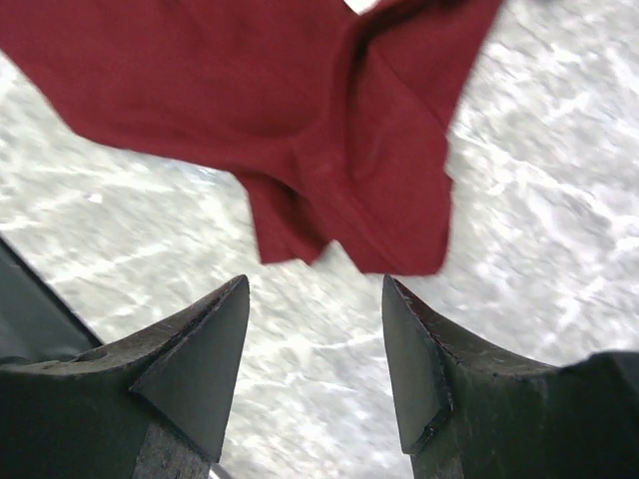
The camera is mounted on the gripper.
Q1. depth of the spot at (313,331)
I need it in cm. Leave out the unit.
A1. 27.0

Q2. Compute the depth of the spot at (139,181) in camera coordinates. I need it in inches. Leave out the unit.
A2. 10.2

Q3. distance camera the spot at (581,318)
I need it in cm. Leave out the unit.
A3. 25.5

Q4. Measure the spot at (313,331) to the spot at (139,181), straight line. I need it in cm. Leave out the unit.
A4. 15.4

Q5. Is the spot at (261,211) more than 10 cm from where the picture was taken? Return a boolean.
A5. True

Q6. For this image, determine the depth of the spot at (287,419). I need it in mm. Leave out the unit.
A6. 286

